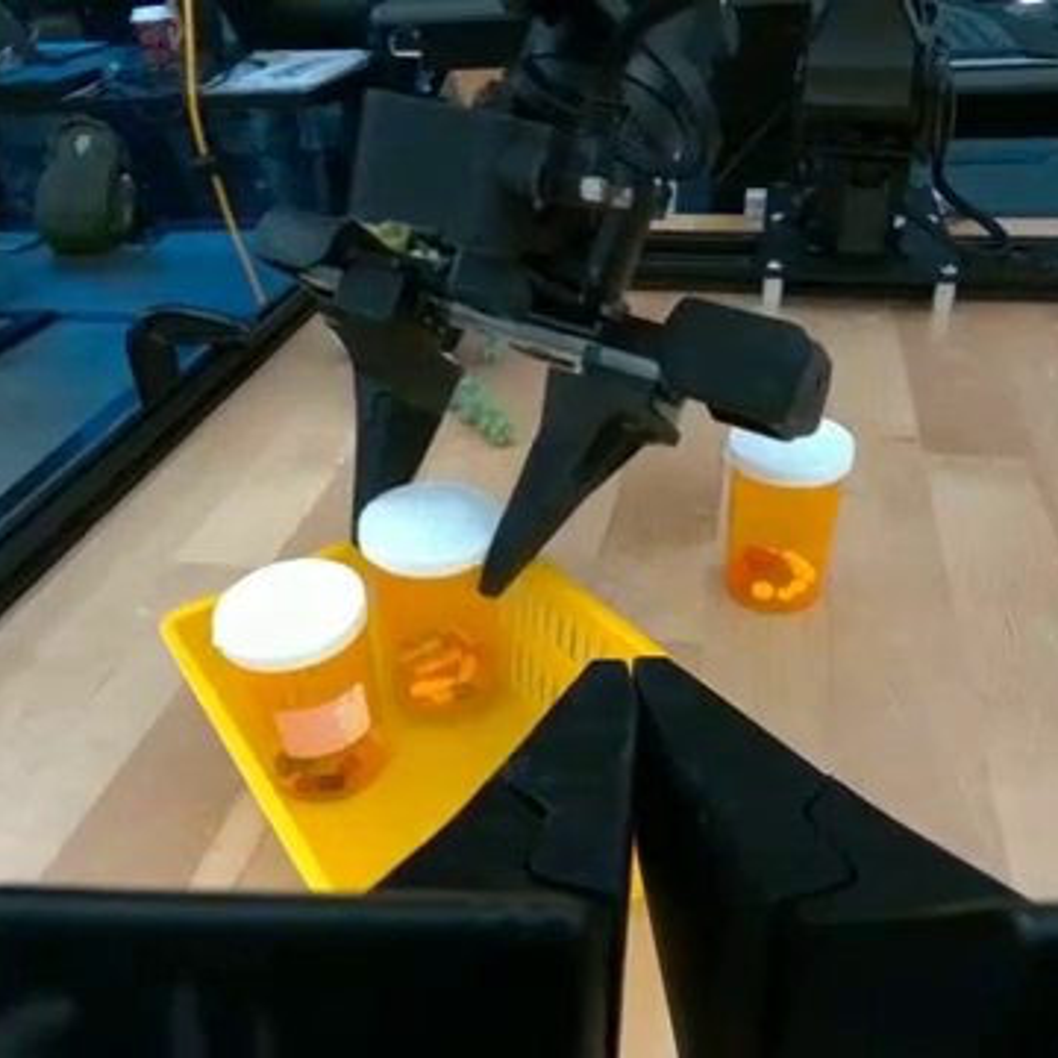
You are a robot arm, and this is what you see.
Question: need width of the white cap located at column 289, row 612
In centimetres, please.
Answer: Approximately 4.6 centimetres.

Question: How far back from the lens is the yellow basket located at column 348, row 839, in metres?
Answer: Approximately 0.291 metres.

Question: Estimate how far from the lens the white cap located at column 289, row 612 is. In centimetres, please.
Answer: Approximately 27.9 centimetres.

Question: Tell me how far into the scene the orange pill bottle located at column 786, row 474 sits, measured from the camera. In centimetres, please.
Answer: Approximately 33.5 centimetres.

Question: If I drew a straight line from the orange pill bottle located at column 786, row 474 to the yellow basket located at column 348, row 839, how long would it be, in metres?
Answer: Approximately 0.191 metres.

